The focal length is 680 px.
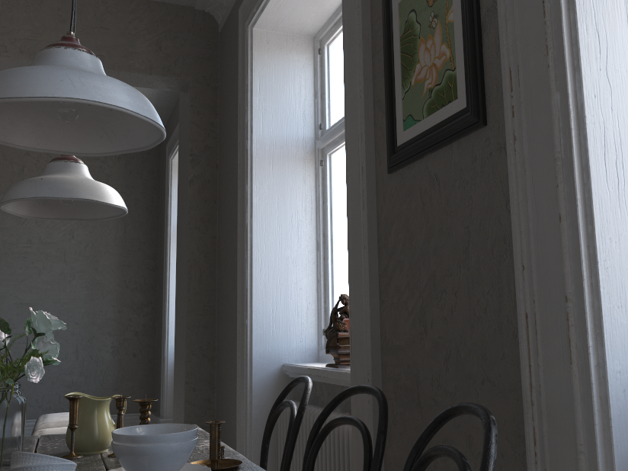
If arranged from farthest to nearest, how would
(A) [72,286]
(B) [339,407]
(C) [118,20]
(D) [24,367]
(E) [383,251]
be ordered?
(A) [72,286] → (C) [118,20] → (B) [339,407] → (E) [383,251] → (D) [24,367]

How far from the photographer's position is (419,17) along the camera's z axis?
1918 mm

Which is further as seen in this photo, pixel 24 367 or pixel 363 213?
pixel 363 213

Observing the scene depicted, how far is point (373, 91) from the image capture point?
222 centimetres

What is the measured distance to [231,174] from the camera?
419 cm

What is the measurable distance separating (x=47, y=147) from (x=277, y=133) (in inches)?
92.3

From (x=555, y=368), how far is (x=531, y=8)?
746 mm

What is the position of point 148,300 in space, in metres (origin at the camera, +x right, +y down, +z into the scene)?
(-1.75, 0.69, 7.26)

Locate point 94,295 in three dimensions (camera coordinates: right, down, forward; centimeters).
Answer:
(-226, 62, 709)

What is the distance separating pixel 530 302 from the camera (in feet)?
4.52

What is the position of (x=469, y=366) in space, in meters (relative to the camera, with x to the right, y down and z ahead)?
(0.38, 0.32, 1.63)

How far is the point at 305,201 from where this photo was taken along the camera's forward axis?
12.3ft

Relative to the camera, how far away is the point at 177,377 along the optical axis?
4554 millimetres

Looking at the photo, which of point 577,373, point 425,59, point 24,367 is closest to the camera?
point 577,373

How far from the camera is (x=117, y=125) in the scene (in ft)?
4.84

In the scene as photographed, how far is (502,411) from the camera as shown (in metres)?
1.50

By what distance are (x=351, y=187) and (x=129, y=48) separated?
9.10 ft

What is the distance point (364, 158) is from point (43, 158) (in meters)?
5.77

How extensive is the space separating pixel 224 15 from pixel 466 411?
149 inches

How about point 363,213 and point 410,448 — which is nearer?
point 410,448

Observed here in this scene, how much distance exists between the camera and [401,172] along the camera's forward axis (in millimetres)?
2011

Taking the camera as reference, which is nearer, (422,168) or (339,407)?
(422,168)

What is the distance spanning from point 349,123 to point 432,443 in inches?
43.3
